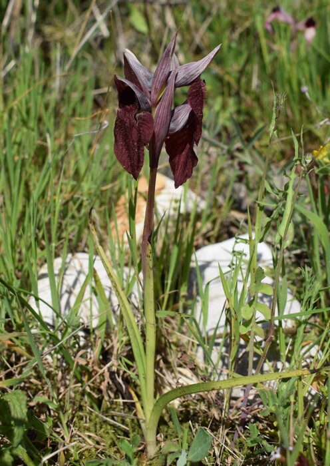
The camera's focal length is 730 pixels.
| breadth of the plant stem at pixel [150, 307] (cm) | 0.4 |
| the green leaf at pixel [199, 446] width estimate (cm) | 0.9 |
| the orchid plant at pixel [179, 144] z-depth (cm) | 33.7 |
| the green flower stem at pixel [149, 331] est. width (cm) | 0.4 |
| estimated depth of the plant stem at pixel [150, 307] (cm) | 35.4 |
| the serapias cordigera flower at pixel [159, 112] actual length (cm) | 6.6 |
